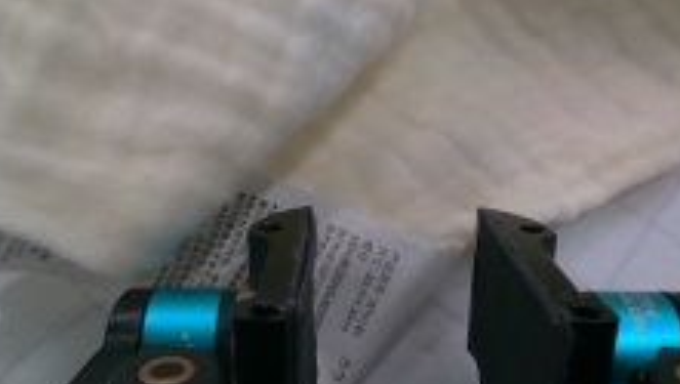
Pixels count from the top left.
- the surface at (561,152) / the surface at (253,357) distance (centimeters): 8.4
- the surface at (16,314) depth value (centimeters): 11.5
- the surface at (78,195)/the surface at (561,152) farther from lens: surface at (561,152)
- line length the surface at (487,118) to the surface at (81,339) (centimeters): 8.6
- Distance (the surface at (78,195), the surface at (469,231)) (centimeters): 6.4
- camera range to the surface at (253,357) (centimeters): 7.2
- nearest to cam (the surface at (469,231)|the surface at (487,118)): surface at (469,231)
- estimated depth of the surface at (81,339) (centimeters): 11.3
